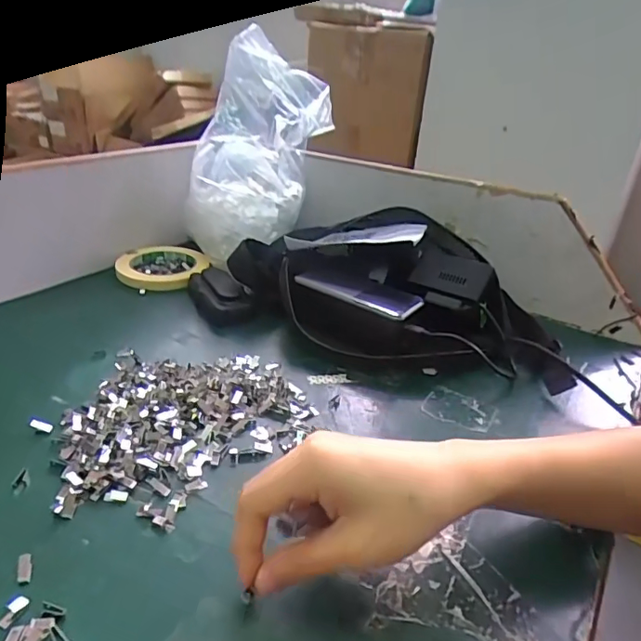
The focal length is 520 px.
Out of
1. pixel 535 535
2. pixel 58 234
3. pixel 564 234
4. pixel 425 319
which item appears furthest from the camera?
pixel 58 234

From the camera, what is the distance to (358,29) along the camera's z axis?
59.53 inches

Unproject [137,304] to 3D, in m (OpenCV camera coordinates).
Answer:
(-0.207, -0.018, 0.592)

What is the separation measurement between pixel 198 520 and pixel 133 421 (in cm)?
9.7

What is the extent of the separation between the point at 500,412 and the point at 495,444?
150 mm

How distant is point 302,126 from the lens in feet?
1.91

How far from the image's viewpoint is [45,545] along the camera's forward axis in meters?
0.30

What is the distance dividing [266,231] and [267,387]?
0.802 feet

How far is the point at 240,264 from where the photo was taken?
562mm

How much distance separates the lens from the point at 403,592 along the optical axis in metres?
0.29

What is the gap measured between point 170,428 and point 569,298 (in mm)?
439

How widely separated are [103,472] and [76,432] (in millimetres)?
52

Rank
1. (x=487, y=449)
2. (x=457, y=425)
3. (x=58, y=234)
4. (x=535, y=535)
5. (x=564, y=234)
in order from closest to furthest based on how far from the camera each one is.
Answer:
(x=487, y=449), (x=535, y=535), (x=457, y=425), (x=564, y=234), (x=58, y=234)

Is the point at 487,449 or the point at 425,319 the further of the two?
the point at 425,319

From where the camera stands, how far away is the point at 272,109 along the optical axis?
1.872 ft

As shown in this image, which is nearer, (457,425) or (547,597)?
(547,597)

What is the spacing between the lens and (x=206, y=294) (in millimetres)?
558

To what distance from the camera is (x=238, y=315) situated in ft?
1.77

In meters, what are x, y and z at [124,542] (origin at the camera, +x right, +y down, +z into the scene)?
(-0.113, 0.129, 0.303)

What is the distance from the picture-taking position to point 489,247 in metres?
0.59

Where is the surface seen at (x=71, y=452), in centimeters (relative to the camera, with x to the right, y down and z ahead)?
(-17.0, 9.1, 35.8)

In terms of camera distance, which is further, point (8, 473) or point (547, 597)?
point (8, 473)

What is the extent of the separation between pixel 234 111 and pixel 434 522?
0.53 meters
